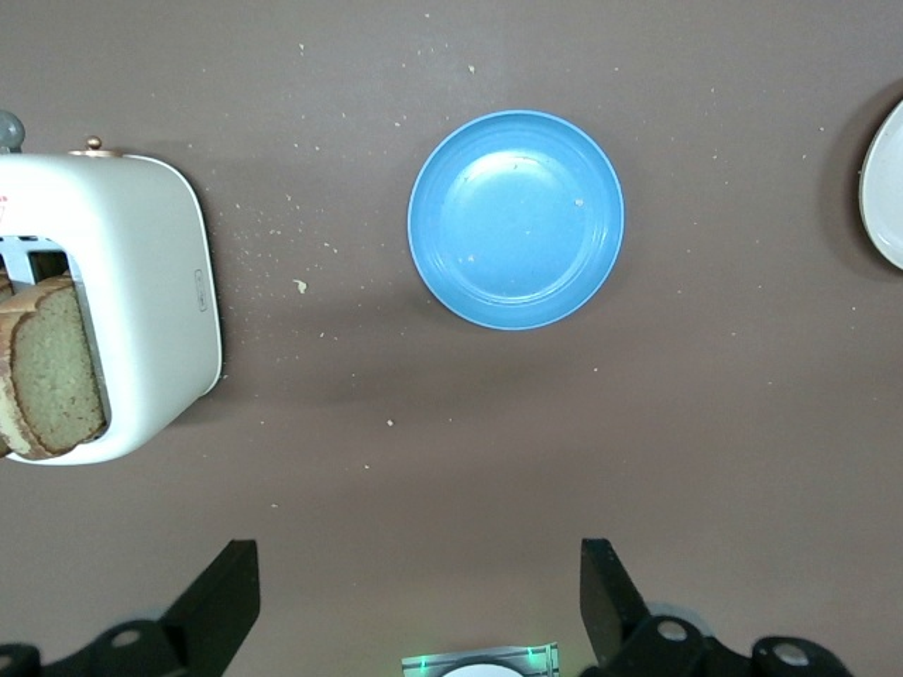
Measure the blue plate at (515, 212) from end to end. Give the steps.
Physical size: about 19.8 cm
Opposite edges: (515, 110), (515, 329)
Apparent size = 329 - 110 = 219 px
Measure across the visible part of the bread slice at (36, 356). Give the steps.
Physical size: about 10.5 cm
Opposite edges: (21, 292), (59, 454)
Apparent size = sqrt((59 - 21)^2 + (454 - 292)^2) = 166 px
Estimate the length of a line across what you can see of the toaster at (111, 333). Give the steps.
Physical size: about 22.7 cm
Opposite edges: (104, 151), (117, 456)
Apparent size = sqrt((117 - 104)^2 + (456 - 151)^2) = 305 px
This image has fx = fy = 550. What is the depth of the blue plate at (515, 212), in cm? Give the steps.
Depth = focal length * physical size / apparent size = 550 * 19.8 / 219 = 49.7 cm
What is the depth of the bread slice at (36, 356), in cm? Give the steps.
Depth = focal length * physical size / apparent size = 550 * 10.5 / 166 = 34.8 cm
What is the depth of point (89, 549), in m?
0.611
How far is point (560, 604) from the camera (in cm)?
65.8
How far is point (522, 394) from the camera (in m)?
0.576
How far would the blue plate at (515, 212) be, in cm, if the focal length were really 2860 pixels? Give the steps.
Depth = focal length * physical size / apparent size = 2860 * 19.8 / 219 = 258.6 cm
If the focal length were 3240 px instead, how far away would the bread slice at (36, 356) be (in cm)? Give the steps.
Depth = focal length * physical size / apparent size = 3240 * 10.5 / 166 = 204.9 cm
